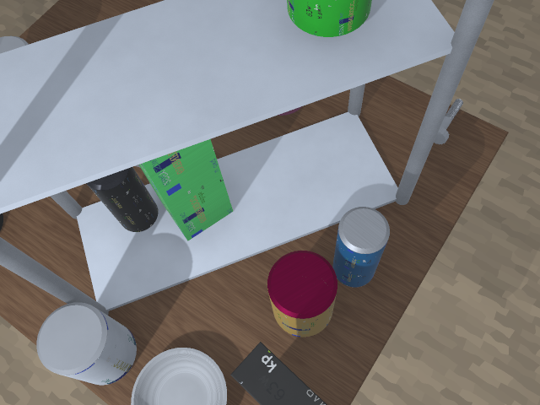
### How far apart are the can at <85, 344> and the bolt at <447, 121> in real space, point to point?
(1) 0.54 m
(2) 0.11 m
(3) 0.31 m
(4) 0.18 m
1

### How far is the can at <85, 344> from where the picture was taken?
(1) 1.13 m
(2) 5.23 m
(3) 0.52 m
(4) 2.43 m
3

### In terms of distance to the camera, which is greater: the bolt at <447, 121> or the spot at <481, 78>?
(1) the spot at <481, 78>
(2) the bolt at <447, 121>
1

### depth from camera for the spot at <528, 347>
(1) 1.39 m
(2) 0.31 m
(3) 0.66 m
(4) 2.91 m
1

### quick check: the spot at <88, 279> or the spot at <461, 362> closer to cam?
(1) the spot at <461, 362>
(2) the spot at <88, 279>
2

### How far do you reckon the spot at <481, 78> is from the spot at <502, 272>?
(1) 0.69 m
(2) 0.33 m
(3) 0.07 m
(4) 0.16 m
1

